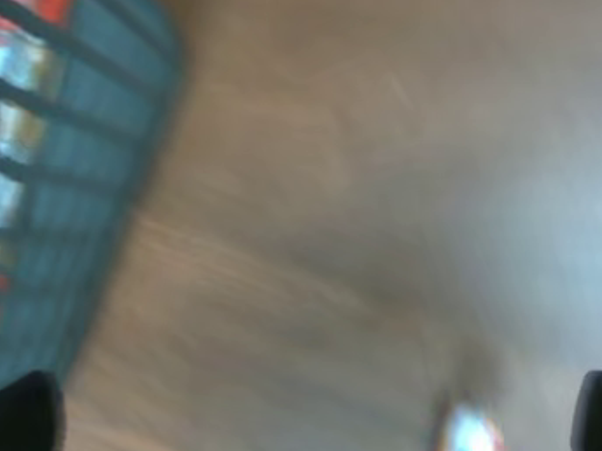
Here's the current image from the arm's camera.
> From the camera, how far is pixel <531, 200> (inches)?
That's 15.4 inches.
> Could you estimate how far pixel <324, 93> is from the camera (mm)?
440 millimeters, roughly.
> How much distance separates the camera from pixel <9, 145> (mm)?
About 306 millimeters.
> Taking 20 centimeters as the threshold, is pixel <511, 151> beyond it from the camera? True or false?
true
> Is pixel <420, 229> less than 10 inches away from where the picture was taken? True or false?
false
